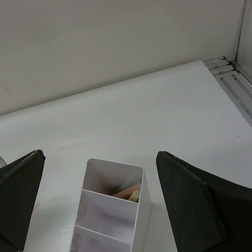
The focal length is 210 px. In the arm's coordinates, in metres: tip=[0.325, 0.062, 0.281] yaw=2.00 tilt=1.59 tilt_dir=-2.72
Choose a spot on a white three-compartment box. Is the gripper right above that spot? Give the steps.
White three-compartment box: pixel (143, 222)
Going straight down, the gripper lands at: (148, 246)
Offset right in the picture ≈ 0.001 m
Offset up in the picture ≈ 0.023 m
Picture right, in the arm's axes = (cos(yaw), sin(yaw)) = (cos(2.00), sin(2.00)) = (-0.416, 0.909)
Picture up, in the arm's axes = (-sin(yaw), cos(yaw)) = (-0.909, -0.416)
Move = offset right × picture right + offset up × picture up = 0.001 × (-0.416, 0.909) + 0.023 × (-0.909, -0.416) = (-0.021, -0.009) m
New position = tip + move = (0.325, 0.062) + (-0.021, -0.009) = (0.304, 0.053) m
Distance to move = √((-0.021)² + (-0.009)²) = 0.023 m
Lined up (within 0.02 m)? 0.023 ≥ 0.02, so no
